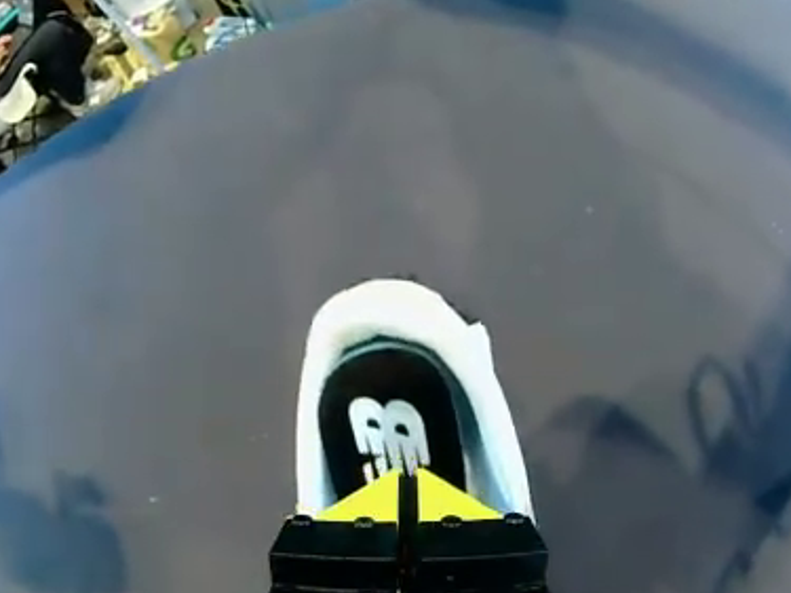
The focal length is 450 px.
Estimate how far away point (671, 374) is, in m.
0.238
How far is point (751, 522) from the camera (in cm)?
20.1
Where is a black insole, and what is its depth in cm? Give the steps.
Location: (387, 406)
Edge pixels: (319, 425), (454, 415)
Apparent size = sqrt((454 - 319)^2 + (425 - 415)^2) = 135 px
Real size: about 5.5 cm
Distance from the camera = focal length * real size / apparent size = 450 * 5.5 / 135 = 18.3 cm
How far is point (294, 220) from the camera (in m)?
0.296
